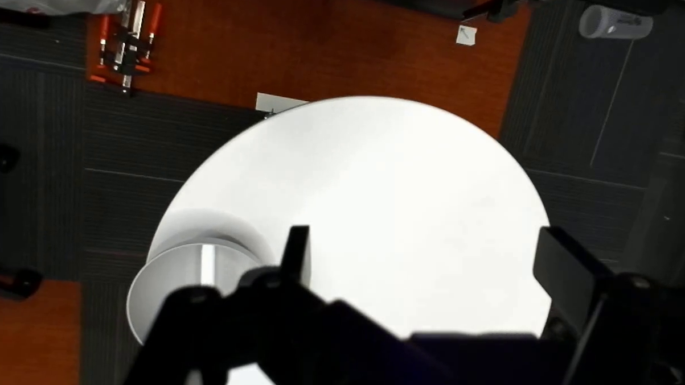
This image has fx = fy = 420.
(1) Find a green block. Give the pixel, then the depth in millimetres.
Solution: Can't see any green block.
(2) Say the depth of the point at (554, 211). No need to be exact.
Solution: 1521 mm.
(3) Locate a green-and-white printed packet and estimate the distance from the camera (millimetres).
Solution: Not visible.
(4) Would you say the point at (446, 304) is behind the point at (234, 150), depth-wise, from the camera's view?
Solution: Yes.
